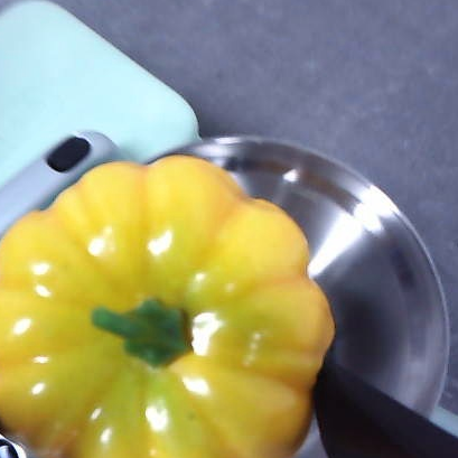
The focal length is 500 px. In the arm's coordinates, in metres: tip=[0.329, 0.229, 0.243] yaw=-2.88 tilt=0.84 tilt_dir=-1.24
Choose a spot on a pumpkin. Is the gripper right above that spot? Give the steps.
Pumpkin: at (152, 329)
Where the gripper would land: (160, 375)
Gap right in the picture: about 0.001 m
Gap up in the picture: about 0.003 m
Picture right, in the arm's axes = (cos(yaw), sin(yaw)) = (cos(-2.88), sin(-2.88)) = (-0.966, -0.259)
Picture up, in the arm's axes = (-sin(yaw), cos(yaw)) = (0.259, -0.966)
Move = gap right * picture right + gap up * picture up = 0.001 * (-0.966, -0.259) + 0.003 * (0.259, -0.966) = (0.000, -0.003) m
New position = tip + move = (0.329, 0.229) + (0.000, -0.003) = (0.329, 0.226) m
Distance to move = sqrt(0.000^2 + (-0.003)^2) = 0.003 m
Lined up (within 0.02 m)? 0.003 < 0.02, so yes
